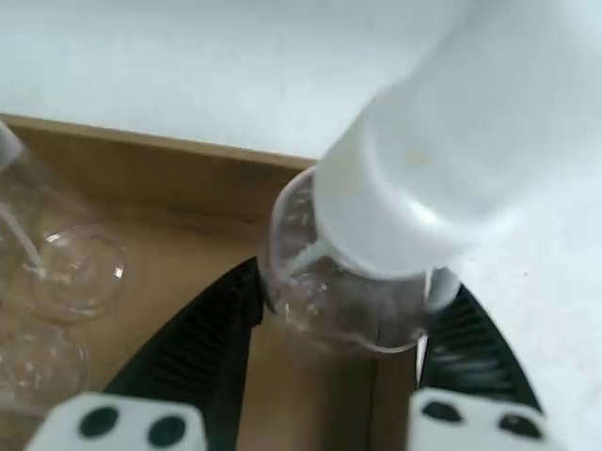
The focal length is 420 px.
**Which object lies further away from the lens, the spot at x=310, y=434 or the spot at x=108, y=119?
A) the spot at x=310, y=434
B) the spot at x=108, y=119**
B

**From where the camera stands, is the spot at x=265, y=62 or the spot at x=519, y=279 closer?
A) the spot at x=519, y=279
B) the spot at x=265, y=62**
A

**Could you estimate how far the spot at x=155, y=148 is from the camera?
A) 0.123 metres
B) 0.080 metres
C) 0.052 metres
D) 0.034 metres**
A

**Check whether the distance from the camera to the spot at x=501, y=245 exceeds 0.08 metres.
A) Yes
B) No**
A

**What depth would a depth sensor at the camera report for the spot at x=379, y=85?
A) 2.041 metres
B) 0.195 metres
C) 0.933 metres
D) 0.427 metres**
B

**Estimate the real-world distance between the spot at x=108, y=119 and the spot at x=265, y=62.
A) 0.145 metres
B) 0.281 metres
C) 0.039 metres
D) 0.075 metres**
D

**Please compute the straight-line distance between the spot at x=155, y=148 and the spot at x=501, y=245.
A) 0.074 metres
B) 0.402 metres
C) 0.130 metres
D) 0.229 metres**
C

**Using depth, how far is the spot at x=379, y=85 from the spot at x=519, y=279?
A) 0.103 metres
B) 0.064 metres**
A

